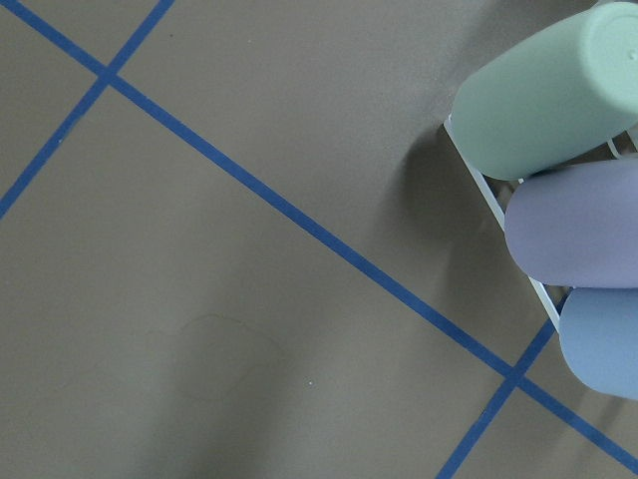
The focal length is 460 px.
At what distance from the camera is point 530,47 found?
0.24m

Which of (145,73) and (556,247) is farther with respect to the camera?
(145,73)

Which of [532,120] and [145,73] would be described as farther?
[145,73]

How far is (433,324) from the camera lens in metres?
0.35

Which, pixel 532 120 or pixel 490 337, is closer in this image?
pixel 532 120

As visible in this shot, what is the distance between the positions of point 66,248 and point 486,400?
346 mm

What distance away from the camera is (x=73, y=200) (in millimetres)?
361

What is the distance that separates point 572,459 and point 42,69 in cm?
51.5

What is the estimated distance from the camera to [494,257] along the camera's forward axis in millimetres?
358

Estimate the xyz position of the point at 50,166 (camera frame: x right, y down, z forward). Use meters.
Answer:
(-0.212, -0.057, 0.363)

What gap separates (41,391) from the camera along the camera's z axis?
35.1 cm

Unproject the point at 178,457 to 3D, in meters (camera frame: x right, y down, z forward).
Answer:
(-0.106, 0.167, 0.348)

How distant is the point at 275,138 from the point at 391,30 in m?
0.13

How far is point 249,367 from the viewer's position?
0.35 metres

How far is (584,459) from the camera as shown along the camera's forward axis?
13.69 inches

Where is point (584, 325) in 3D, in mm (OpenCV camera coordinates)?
(159, 53, 275)

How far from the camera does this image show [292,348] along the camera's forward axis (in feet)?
1.16

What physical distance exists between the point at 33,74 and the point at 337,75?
24.4 centimetres

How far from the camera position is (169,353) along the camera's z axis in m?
0.35

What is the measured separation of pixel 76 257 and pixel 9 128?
0.12 meters

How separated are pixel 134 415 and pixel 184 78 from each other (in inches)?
10.46
